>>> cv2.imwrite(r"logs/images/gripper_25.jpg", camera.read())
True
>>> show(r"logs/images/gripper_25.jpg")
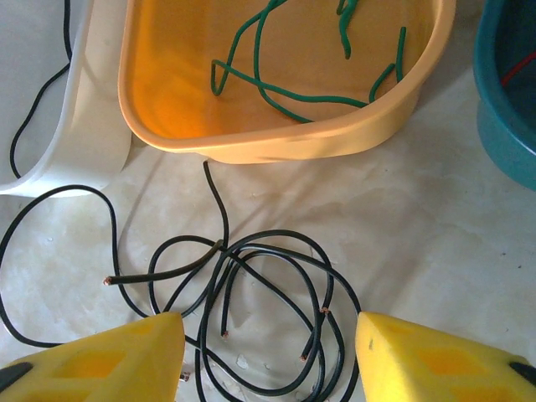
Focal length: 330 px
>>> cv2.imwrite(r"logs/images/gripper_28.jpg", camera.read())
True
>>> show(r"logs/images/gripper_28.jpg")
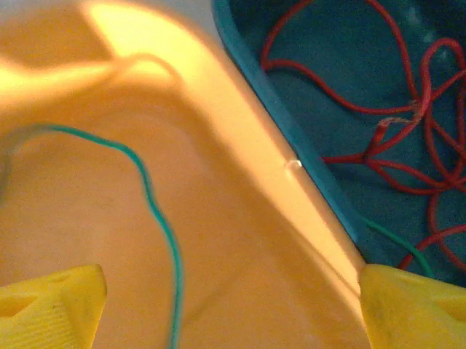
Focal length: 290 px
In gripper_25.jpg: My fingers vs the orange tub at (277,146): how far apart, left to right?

right 0.4 centimeters

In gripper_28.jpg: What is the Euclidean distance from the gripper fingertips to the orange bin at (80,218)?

8.9 centimeters

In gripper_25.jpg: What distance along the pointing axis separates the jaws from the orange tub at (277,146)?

7.6 centimeters

